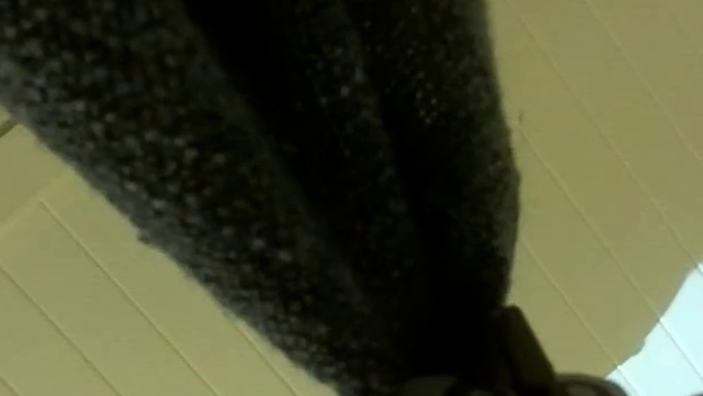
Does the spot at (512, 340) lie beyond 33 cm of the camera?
No
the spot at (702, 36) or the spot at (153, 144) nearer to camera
spot at (153, 144)
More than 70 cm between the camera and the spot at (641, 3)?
Yes
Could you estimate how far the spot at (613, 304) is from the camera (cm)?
102.5
